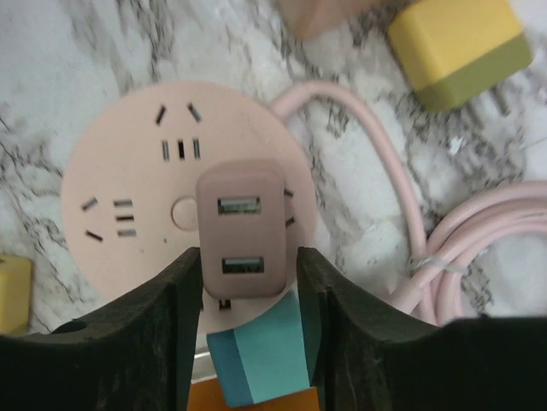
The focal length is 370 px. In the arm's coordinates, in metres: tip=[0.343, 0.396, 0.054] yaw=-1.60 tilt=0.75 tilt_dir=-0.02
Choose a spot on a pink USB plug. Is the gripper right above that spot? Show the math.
Pink USB plug: at (240, 224)
Going straight down, the gripper lands at: (251, 253)
Offset right in the picture: about -0.003 m
Offset up in the picture: about 0.019 m
Picture right, in the arm's axes = (cos(yaw), sin(yaw)) = (cos(-1.60), sin(-1.60)) = (-0.029, -1.000)
Picture up, in the arm's axes = (-sin(yaw), cos(yaw)) = (1.000, -0.029)
Move = offset right * picture right + offset up * picture up = -0.003 * (-0.029, -1.000) + 0.019 * (1.000, -0.029) = (0.019, 0.002) m
Target = tip + move = (0.343, 0.396) + (0.019, 0.002) = (0.362, 0.398) m
Distance to move = sqrt(0.019^2 + 0.002^2) = 0.019 m
Lined up (within 0.02 m)? 0.019 < 0.02, so yes
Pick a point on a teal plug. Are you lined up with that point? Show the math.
Teal plug: at (267, 351)
Going straight down, the gripper lands at: (251, 253)
Offset right in the picture: about 0.005 m
Offset up in the picture: about -0.049 m
Picture right, in the arm's axes = (cos(yaw), sin(yaw)) = (cos(-1.60), sin(-1.60)) = (-0.029, -1.000)
Picture up, in the arm's axes = (-sin(yaw), cos(yaw)) = (1.000, -0.029)
Move = offset right * picture right + offset up * picture up = 0.005 * (-0.029, -1.000) + (-0.049) * (1.000, -0.029) = (-0.049, -0.004) m
Target = tip + move = (0.343, 0.396) + (-0.049, -0.004) = (0.294, 0.392) m
Distance to move = sqrt((-0.049)^2 + (-0.004)^2) = 0.049 m
Lined up (within 0.02 m)? 0.049 >= 0.02, so no
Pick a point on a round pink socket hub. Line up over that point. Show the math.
Round pink socket hub: at (134, 180)
Going straight down, the gripper lands at: (251, 253)
Offset right in the picture: about -0.049 m
Offset up in the picture: about 0.030 m
Picture right, in the arm's axes = (cos(yaw), sin(yaw)) = (cos(-1.60), sin(-1.60)) = (-0.029, -1.000)
Picture up, in the arm's axes = (-sin(yaw), cos(yaw)) = (1.000, -0.029)
Move = offset right * picture right + offset up * picture up = -0.049 * (-0.029, -1.000) + 0.030 * (1.000, -0.029) = (0.031, 0.048) m
Target = tip + move = (0.343, 0.396) + (0.031, 0.048) = (0.374, 0.444) m
Distance to move = sqrt(0.031^2 + 0.048^2) = 0.057 m
Lined up before the move (within 0.02 m)? 0.057 >= 0.02, so no
